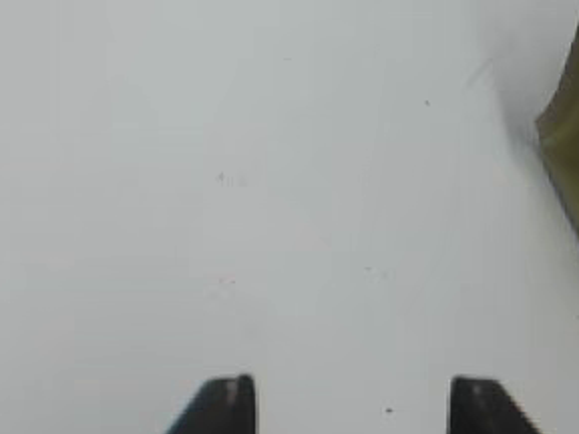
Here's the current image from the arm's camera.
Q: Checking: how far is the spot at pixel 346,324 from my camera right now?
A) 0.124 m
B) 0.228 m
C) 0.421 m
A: C) 0.421 m
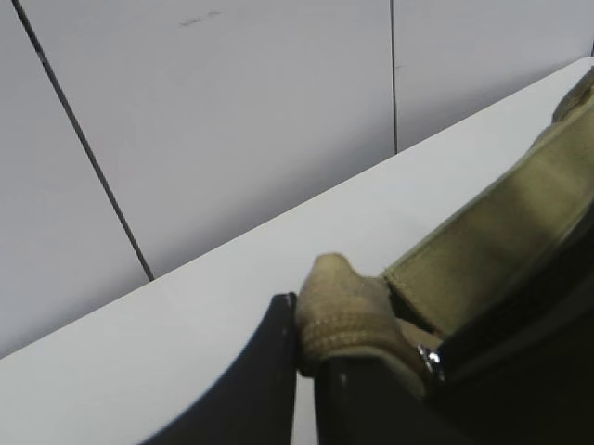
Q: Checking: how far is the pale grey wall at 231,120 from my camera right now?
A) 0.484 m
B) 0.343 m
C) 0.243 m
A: A) 0.484 m
